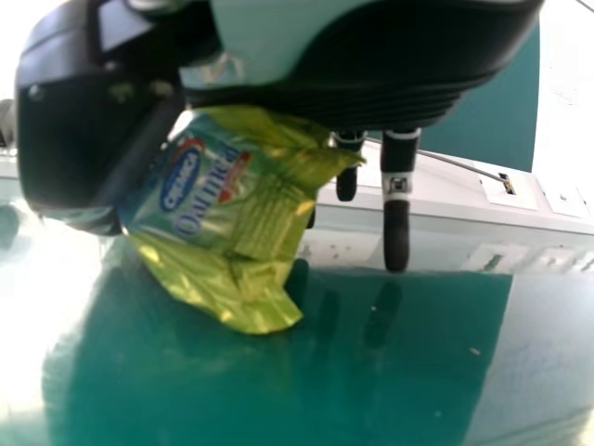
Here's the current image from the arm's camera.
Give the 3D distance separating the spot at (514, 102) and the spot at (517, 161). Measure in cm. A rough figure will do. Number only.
11
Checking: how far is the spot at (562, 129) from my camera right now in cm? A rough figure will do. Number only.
59
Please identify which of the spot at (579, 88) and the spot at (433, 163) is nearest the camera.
spot at (433, 163)
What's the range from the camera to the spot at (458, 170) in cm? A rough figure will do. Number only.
50
